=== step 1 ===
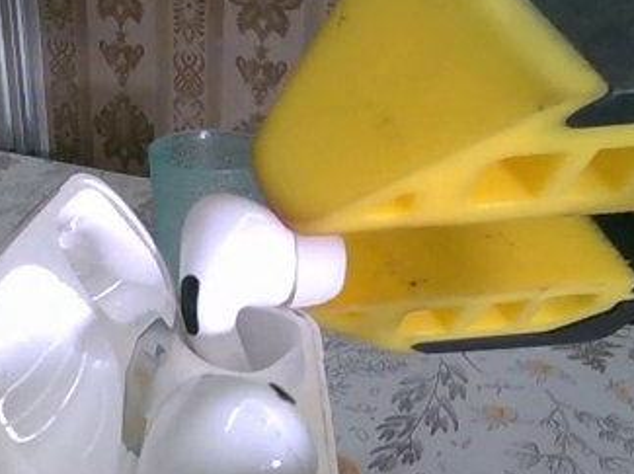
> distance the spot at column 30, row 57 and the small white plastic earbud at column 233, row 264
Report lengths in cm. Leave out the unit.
71.6
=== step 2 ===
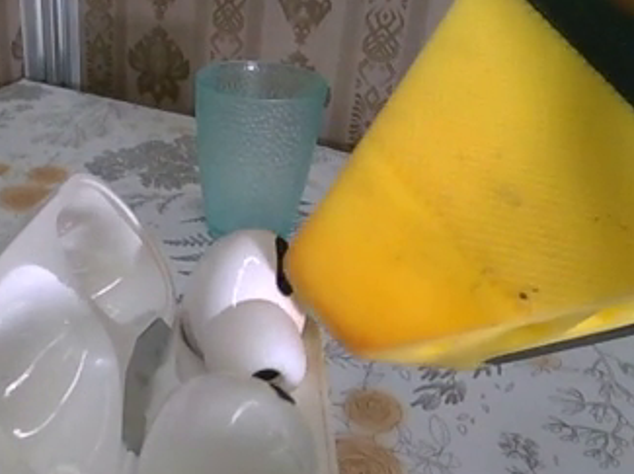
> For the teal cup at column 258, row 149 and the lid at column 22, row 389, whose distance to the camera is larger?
teal cup
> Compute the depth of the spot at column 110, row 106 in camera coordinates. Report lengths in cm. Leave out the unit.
67.9
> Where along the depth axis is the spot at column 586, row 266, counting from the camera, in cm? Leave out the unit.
9.7
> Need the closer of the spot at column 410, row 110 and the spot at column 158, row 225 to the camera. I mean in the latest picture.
spot at column 410, row 110
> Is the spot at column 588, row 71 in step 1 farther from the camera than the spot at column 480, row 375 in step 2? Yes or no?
no
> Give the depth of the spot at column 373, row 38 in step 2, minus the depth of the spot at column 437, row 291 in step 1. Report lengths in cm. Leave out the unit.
53.2
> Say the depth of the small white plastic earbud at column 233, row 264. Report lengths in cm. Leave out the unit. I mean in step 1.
9.5
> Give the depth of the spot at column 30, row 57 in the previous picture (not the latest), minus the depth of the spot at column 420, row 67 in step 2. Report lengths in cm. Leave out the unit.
62.8
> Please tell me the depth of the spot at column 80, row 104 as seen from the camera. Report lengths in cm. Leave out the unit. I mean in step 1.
74.8
